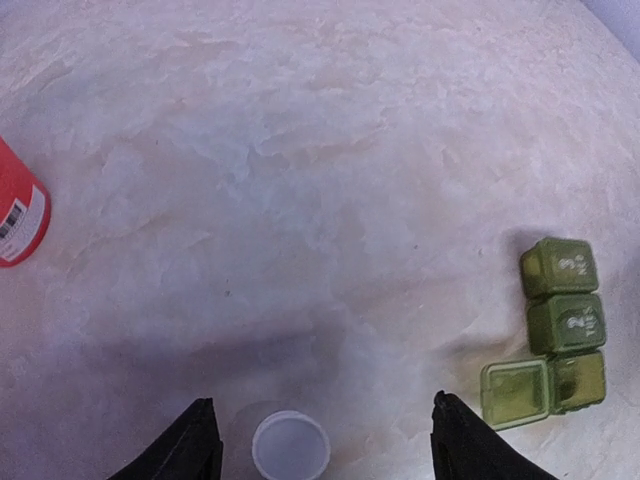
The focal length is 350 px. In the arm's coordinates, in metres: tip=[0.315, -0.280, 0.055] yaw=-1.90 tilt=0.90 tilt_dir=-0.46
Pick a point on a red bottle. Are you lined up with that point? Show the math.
Red bottle: at (25, 200)
Where the gripper would land, going straight down: (309, 409)
Offset right in the picture ~ -0.135 m
Offset up in the picture ~ 0.077 m
Picture right, in the arm's axes = (cos(yaw), sin(yaw)) = (cos(-1.90), sin(-1.90)) = (-0.323, -0.946)
Picture up, in the arm's axes = (-sin(yaw), cos(yaw)) = (0.946, -0.323)
Move = offset right * picture right + offset up * picture up = -0.135 * (-0.323, -0.946) + 0.077 * (0.946, -0.323) = (0.116, 0.103) m
Goal = tip + move = (0.315, -0.280) + (0.116, 0.103) = (0.431, -0.177) m
Distance to move = sqrt(0.116**2 + 0.103**2) = 0.155 m
Lined up (within 0.02 m)? 0.155 >= 0.02, so no
